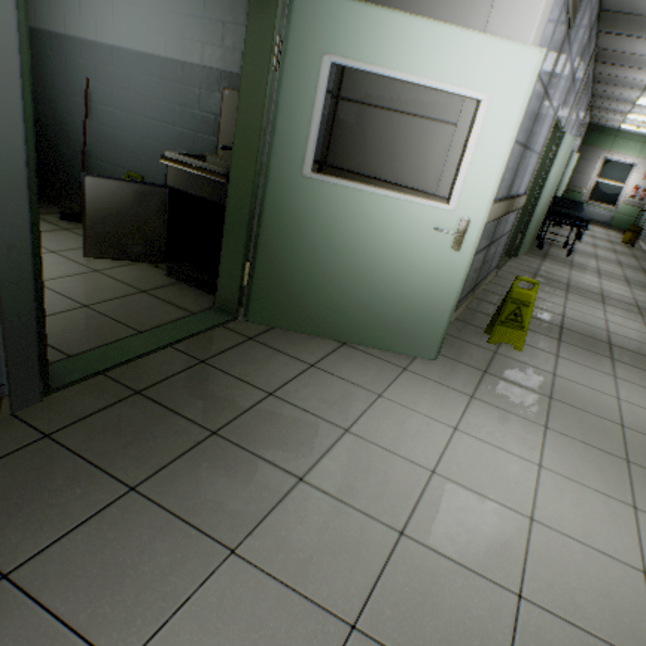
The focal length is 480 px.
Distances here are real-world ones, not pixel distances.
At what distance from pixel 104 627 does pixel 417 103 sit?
342 cm

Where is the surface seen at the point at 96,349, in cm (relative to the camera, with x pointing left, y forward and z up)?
(129, 275, -16)

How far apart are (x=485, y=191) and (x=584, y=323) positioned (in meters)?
3.23

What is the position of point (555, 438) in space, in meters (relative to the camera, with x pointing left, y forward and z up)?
(-1.48, 2.92, -0.73)

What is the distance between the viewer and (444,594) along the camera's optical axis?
1.70 metres

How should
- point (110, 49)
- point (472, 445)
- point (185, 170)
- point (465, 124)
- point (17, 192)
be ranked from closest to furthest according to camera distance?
point (17, 192)
point (472, 445)
point (465, 124)
point (185, 170)
point (110, 49)

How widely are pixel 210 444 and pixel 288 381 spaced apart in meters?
0.78

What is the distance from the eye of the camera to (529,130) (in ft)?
15.0

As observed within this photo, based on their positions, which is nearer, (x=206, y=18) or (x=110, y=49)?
(x=206, y=18)

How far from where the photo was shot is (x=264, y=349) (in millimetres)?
3237

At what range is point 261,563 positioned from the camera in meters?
1.67

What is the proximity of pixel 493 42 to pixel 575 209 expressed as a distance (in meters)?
8.92

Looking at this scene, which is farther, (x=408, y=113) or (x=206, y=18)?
(x=206, y=18)

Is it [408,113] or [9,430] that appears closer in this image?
[9,430]

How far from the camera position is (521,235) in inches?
319

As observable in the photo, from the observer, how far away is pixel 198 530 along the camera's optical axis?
1754 mm

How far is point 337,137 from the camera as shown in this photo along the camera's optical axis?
3.74m

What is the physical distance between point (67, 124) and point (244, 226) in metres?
2.87

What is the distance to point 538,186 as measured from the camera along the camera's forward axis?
7791 mm

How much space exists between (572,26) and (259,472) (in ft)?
15.9

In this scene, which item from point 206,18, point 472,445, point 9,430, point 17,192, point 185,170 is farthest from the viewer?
point 206,18

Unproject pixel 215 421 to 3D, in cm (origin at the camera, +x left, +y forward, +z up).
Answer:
(54, 239, -51)

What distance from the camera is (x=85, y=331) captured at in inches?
117
